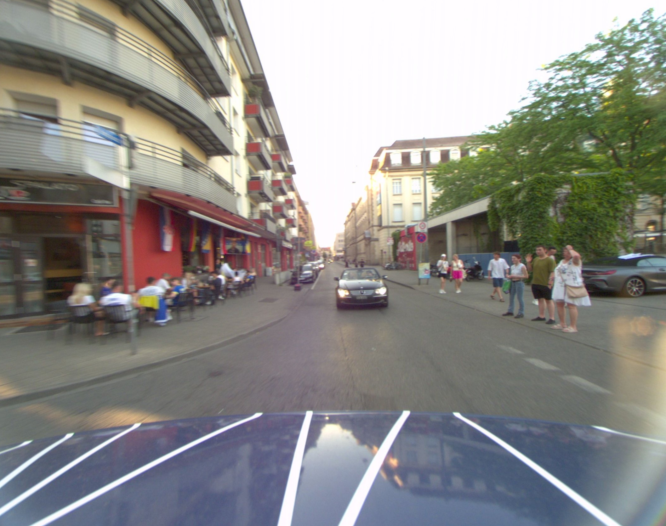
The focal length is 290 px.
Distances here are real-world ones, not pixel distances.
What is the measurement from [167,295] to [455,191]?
2931 cm

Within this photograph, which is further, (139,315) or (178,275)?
(178,275)

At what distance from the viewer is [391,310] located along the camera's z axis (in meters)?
9.64

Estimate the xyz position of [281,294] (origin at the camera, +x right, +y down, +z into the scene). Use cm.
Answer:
(-283, 168, 1515)

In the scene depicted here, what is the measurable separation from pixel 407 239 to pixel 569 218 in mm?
21992

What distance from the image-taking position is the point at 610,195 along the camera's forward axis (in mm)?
13916

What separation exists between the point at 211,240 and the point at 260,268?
10.1 m

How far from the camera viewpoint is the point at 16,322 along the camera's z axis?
7.10 m

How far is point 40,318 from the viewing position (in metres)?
7.37

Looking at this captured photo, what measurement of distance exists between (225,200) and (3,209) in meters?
6.76

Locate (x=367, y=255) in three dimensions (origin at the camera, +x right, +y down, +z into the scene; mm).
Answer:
(7155, -1605, 62817)

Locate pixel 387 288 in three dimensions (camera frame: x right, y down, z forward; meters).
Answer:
(3.11, 1.50, 17.24)

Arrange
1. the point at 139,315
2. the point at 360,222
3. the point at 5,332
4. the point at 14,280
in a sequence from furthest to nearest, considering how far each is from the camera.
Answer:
the point at 360,222 → the point at 14,280 → the point at 5,332 → the point at 139,315

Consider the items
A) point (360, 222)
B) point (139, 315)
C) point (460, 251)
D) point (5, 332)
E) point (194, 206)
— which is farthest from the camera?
point (360, 222)

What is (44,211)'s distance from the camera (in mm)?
7230

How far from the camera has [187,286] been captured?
33.9 ft

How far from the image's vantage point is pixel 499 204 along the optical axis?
16516mm

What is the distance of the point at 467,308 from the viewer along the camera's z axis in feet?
33.3

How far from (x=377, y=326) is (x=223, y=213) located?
28.3 feet

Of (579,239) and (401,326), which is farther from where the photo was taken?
(579,239)

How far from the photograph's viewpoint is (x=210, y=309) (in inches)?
397

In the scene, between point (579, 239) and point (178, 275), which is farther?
point (579, 239)

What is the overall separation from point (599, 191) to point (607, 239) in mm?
2153
